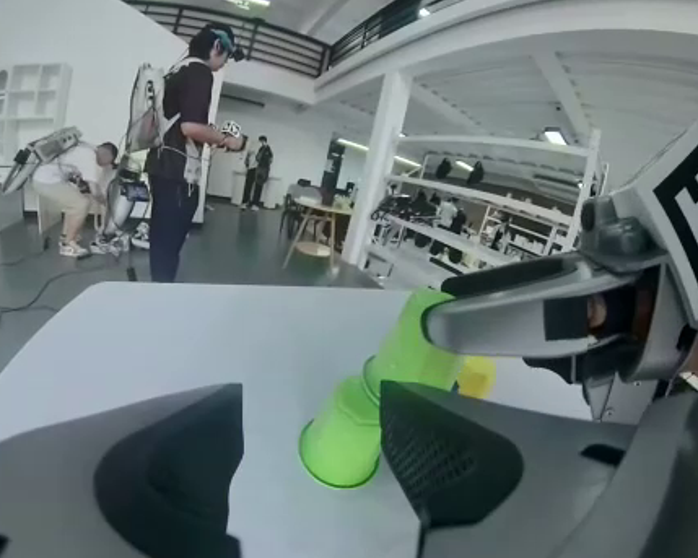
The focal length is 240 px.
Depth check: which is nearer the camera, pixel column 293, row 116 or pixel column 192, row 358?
pixel column 192, row 358
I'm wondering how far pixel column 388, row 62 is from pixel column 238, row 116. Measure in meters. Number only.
3.60
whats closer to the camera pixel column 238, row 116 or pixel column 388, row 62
pixel column 388, row 62
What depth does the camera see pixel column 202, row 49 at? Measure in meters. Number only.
0.82
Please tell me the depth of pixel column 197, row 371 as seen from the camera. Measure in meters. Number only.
0.23
